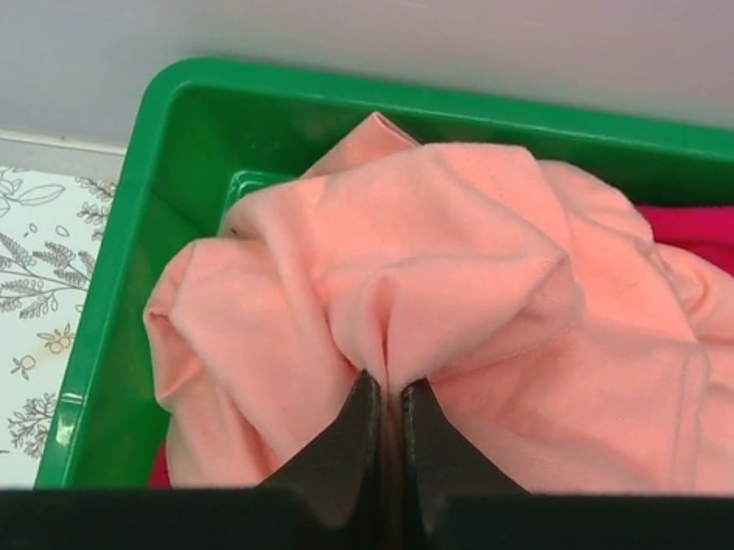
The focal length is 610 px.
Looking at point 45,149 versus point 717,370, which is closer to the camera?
point 717,370

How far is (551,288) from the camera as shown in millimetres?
138

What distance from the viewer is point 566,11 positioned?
0.592 ft

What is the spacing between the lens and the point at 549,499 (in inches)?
1.28

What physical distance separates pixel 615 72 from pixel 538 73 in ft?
0.081

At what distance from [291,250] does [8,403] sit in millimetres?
157

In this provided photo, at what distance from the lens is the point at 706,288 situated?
0.638 feet

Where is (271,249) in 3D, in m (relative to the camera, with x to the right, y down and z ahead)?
(-0.028, -0.007, 0.183)

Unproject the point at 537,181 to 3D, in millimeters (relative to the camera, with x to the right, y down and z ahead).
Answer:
(52, -28, 184)

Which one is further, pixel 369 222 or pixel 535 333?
pixel 369 222

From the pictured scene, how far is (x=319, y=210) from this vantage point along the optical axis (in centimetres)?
18.6

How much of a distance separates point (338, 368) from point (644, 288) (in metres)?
0.094

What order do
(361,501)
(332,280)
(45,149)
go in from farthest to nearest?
1. (45,149)
2. (332,280)
3. (361,501)

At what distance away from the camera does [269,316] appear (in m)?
0.174

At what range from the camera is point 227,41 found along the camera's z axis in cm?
21.9

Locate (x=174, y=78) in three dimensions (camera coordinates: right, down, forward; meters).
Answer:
(-0.067, -0.068, 0.219)

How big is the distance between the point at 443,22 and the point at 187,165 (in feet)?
0.345

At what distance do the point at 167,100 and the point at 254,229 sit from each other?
5.9 cm

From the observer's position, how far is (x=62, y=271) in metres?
0.269

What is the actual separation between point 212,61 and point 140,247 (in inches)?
2.76

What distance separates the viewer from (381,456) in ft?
0.297

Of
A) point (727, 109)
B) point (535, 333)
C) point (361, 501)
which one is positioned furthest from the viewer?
point (727, 109)

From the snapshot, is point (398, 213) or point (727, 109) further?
point (727, 109)
